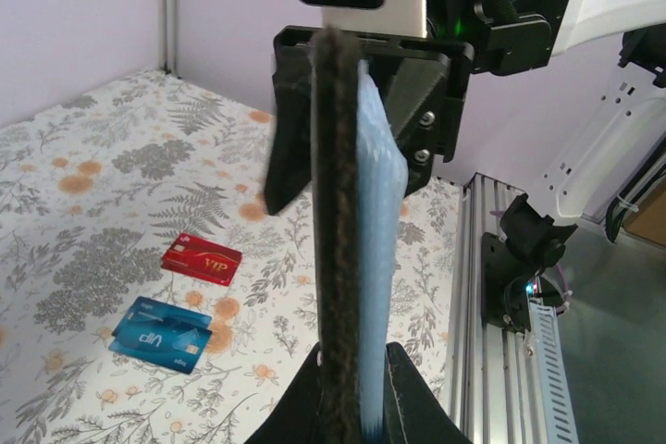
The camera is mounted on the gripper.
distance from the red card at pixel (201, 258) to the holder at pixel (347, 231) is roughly 49.2 cm
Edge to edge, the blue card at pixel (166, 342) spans 4.9 cm.
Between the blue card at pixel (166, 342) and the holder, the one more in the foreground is the holder.
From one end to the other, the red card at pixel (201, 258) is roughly 8.9 cm.
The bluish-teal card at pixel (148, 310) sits 43.5 cm from the camera.
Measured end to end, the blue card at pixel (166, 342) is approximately 8.8 cm.
